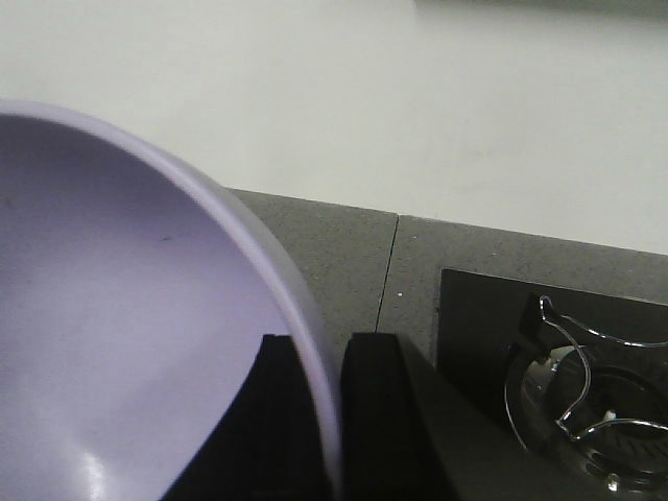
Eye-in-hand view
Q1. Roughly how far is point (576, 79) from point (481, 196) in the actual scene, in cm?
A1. 17

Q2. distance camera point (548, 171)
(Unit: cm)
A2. 61

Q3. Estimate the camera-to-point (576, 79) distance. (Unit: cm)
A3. 55

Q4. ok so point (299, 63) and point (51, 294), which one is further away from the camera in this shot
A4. point (299, 63)

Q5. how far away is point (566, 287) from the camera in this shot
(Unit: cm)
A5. 58

